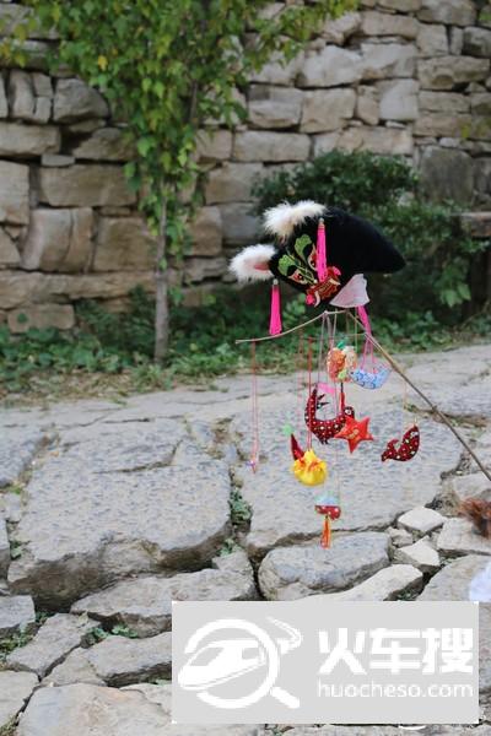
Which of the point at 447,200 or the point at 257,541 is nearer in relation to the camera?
the point at 257,541

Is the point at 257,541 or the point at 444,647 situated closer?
the point at 444,647

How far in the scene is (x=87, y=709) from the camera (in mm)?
2199

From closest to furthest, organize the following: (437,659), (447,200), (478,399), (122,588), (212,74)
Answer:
(437,659), (122,588), (478,399), (212,74), (447,200)

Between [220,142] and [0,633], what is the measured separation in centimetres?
353

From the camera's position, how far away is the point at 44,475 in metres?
3.26

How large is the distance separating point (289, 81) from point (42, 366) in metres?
2.21

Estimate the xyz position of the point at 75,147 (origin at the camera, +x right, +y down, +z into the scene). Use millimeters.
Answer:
(-915, -1186, 5133)

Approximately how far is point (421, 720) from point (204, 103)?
361 centimetres

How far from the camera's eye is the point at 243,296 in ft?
18.2

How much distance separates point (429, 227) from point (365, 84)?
45.2 inches

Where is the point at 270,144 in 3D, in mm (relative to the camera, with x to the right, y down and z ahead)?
(147, -1310, 5578)

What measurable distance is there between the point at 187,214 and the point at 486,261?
181 cm

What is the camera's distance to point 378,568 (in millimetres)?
2697

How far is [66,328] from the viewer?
17.3 feet

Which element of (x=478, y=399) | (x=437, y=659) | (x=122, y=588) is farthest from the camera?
(x=478, y=399)

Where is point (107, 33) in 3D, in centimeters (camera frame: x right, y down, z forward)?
(-65, -158, 452)

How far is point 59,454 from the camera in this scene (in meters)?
3.45

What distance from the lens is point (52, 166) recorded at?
5.08 m

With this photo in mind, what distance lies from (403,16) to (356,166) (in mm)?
1226

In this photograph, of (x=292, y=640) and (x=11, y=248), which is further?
(x=11, y=248)

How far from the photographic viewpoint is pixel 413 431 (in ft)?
6.95

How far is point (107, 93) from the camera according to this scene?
466cm
